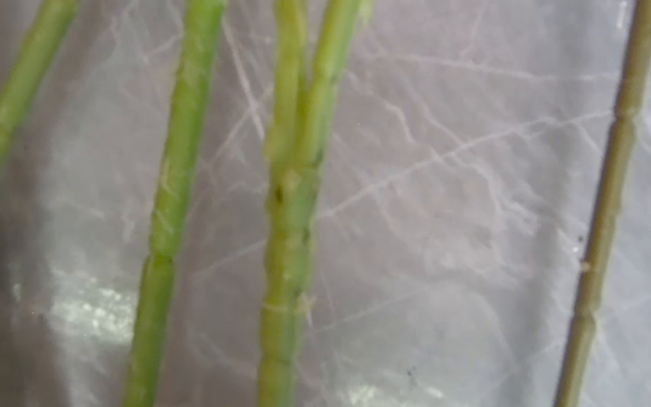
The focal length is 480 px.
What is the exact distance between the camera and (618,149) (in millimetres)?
113

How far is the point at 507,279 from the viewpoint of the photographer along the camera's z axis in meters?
0.109

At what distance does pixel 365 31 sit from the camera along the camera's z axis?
98mm

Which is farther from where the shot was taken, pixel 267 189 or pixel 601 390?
pixel 601 390

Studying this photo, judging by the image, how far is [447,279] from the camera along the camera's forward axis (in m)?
0.105

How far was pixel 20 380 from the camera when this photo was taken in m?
0.086

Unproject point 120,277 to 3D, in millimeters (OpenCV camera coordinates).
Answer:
(-40, 14, 90)

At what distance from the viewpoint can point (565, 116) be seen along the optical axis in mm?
109

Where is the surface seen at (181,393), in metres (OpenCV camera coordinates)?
(-0.030, 0.036, 0.094)

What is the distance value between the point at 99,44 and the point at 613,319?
0.121 meters

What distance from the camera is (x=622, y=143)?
0.370 ft

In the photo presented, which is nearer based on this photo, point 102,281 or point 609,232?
point 102,281

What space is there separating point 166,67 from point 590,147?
0.090 meters

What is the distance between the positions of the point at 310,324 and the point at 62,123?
0.061m

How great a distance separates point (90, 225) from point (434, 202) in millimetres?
69

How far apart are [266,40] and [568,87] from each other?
6.4 cm

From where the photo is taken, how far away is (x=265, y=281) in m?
0.096

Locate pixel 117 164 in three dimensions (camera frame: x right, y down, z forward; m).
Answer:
(-0.040, -0.007, 0.088)

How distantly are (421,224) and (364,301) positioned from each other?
0.019m

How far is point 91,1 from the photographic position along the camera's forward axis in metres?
0.086

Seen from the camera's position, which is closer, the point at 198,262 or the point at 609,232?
the point at 198,262
